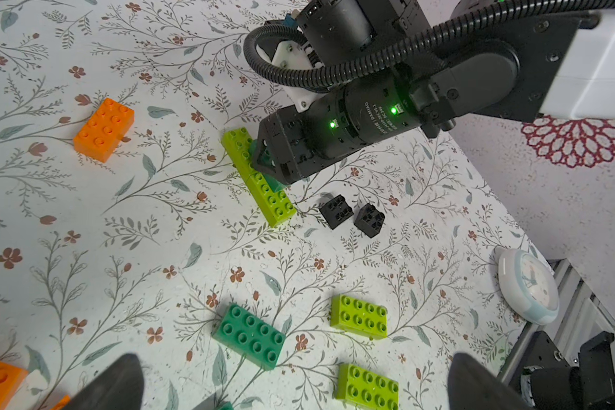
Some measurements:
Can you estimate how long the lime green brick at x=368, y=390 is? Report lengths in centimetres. Looks like 6.8 cm.
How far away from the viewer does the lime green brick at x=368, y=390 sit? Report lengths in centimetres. Looks like 33.0 cm.
